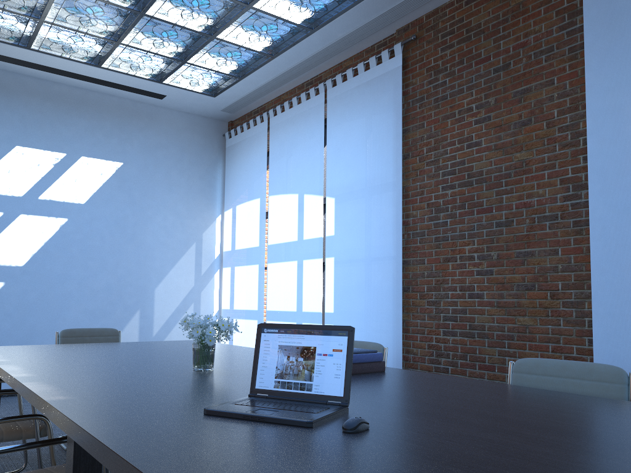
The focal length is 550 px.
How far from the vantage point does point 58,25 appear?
5.66 m

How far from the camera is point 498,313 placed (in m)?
4.47

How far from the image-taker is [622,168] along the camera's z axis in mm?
3684

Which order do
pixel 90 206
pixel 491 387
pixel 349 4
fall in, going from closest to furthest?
pixel 491 387 → pixel 349 4 → pixel 90 206

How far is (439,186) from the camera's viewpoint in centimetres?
506

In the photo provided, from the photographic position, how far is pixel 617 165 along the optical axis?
372cm

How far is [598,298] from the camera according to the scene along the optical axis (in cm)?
376

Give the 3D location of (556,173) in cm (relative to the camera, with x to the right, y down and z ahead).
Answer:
(183, -64, 414)

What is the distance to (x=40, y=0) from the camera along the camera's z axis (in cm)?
520

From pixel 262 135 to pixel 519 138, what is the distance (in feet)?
13.2

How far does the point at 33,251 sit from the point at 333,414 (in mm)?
6304

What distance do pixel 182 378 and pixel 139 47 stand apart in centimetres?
483

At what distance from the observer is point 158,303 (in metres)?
7.76

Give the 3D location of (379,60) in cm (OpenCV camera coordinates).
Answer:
(69, -214, 588)

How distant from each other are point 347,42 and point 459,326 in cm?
327

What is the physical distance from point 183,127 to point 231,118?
76 centimetres

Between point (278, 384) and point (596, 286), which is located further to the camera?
point (596, 286)

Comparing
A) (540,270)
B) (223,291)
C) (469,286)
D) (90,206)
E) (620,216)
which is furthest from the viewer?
(223,291)

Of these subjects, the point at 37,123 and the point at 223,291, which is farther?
the point at 223,291

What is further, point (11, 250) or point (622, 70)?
point (11, 250)

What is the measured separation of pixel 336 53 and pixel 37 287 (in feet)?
15.2

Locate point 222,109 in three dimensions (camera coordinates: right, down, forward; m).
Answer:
(-1.37, -2.19, 8.01)

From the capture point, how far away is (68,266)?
7.07m
